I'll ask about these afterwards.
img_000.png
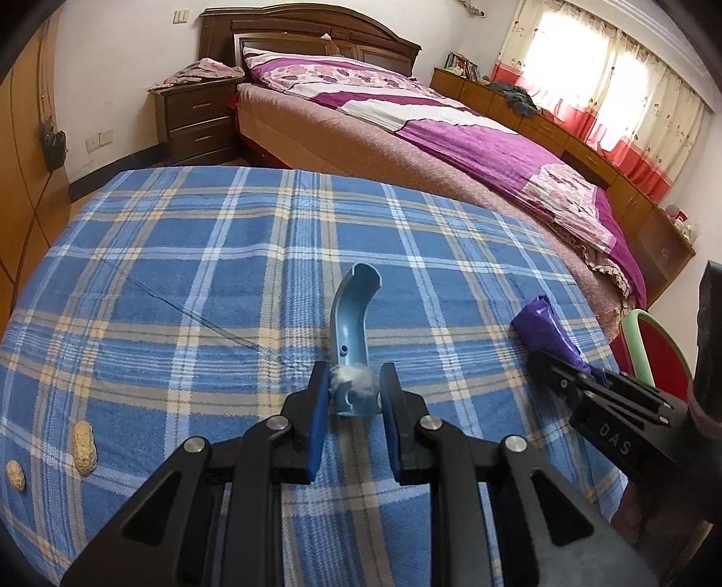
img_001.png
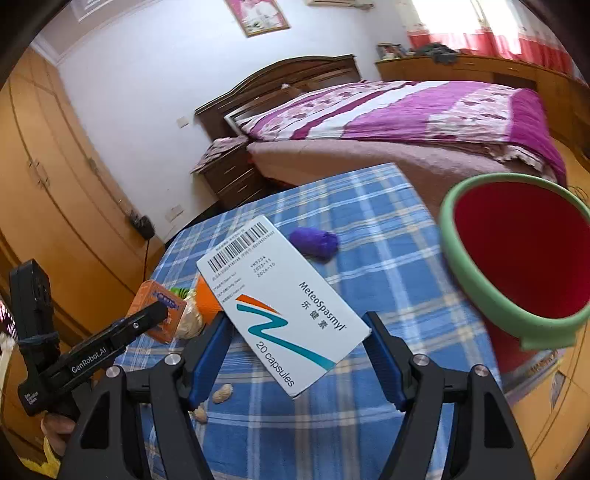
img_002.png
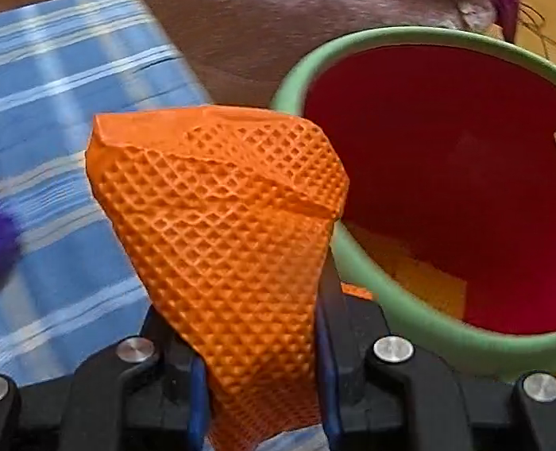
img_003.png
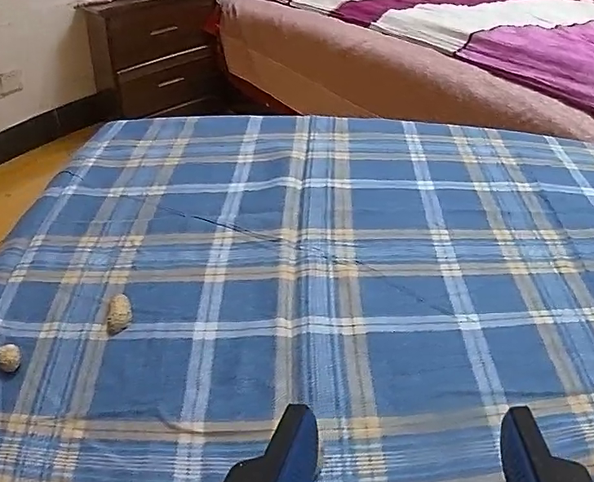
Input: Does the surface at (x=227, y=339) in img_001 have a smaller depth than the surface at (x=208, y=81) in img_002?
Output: Yes
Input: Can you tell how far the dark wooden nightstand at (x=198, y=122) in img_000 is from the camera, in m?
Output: Approximately 1.053m
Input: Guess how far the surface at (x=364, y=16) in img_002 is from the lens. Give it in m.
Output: Approximately 0.587m
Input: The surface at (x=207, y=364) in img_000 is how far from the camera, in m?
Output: Approximately 0.124m
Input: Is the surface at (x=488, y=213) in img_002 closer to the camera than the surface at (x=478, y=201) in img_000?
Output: Yes
